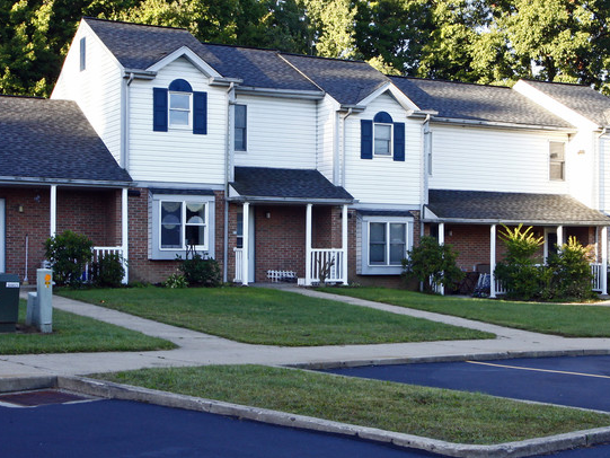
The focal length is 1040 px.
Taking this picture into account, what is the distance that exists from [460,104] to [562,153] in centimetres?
435

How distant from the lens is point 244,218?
28565 millimetres

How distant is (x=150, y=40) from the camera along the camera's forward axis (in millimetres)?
29793

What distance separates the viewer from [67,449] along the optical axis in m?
8.27

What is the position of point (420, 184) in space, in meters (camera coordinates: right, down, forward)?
(3.59, -1.40, 32.41)

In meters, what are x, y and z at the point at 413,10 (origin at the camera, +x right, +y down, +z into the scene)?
(5.59, -11.26, 52.94)

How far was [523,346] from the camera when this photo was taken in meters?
17.6

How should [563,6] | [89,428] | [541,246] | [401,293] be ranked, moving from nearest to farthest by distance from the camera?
[89,428], [401,293], [541,246], [563,6]

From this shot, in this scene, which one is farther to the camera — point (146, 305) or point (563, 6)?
point (563, 6)

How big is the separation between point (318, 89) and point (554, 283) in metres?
9.48

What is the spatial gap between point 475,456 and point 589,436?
1.39 m

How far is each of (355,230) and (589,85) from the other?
24.3 m

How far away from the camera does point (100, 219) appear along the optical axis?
28.6 meters

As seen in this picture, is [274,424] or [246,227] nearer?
[274,424]

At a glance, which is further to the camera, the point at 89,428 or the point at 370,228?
the point at 370,228

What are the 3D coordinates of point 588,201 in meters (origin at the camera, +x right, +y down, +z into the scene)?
(9.79, -0.97, 36.02)

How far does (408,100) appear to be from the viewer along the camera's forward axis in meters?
31.7

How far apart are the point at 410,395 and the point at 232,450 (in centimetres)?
308

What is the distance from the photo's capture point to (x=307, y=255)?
97.8 feet

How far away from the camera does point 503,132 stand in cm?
3557

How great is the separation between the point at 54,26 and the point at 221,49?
11.8 metres

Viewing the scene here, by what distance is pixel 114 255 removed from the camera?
2646 centimetres

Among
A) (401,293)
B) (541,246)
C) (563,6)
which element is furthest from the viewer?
(563,6)
